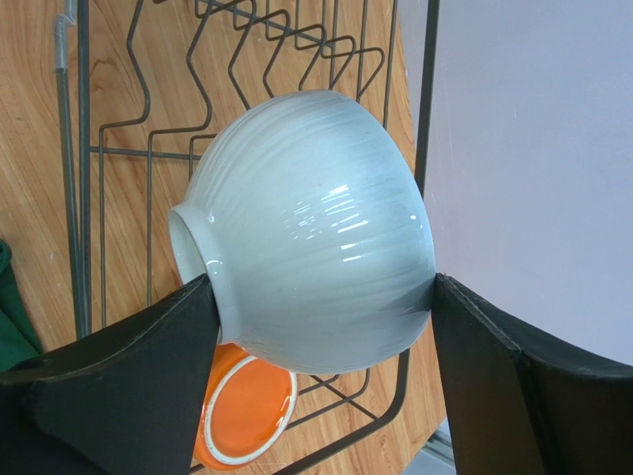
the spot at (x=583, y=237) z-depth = 428 mm
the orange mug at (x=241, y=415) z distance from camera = 253 mm
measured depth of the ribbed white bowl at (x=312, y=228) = 126 mm
